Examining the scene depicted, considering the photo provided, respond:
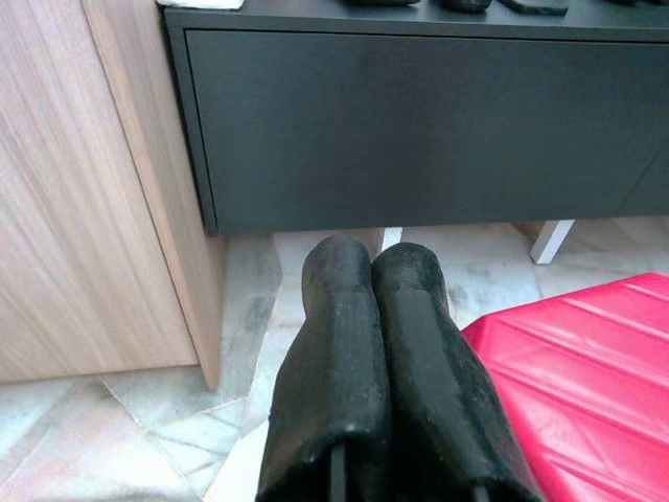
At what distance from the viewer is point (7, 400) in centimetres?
72.0

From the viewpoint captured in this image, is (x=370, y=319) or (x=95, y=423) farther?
(x=95, y=423)

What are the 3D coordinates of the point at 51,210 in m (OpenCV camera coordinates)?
(-0.298, -0.043, 0.439)

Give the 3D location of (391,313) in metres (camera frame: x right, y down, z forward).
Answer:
(0.009, 0.011, 0.073)

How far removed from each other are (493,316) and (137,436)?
62.1 cm

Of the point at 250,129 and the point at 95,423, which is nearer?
the point at 250,129

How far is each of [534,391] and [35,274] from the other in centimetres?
54.1

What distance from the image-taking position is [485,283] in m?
1.004

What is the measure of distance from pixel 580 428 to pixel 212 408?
61.1 cm

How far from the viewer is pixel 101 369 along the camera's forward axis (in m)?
0.662

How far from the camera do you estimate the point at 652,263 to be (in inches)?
43.42

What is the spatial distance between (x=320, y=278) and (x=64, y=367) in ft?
2.349

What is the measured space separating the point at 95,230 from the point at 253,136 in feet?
0.803

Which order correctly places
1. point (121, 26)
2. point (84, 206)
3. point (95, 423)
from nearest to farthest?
point (121, 26) < point (84, 206) < point (95, 423)

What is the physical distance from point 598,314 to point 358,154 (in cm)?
40.7

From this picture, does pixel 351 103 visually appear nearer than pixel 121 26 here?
No

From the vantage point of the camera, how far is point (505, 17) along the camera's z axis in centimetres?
57.3

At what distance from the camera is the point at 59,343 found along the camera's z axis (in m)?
0.601

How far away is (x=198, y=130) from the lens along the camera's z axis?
57.9 centimetres

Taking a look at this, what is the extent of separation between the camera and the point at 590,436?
0.276 metres

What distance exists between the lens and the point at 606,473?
25.9 centimetres

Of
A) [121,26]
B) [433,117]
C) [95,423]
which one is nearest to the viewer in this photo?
[121,26]

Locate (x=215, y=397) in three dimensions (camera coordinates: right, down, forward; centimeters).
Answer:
(-21.6, 25.7, 74.8)
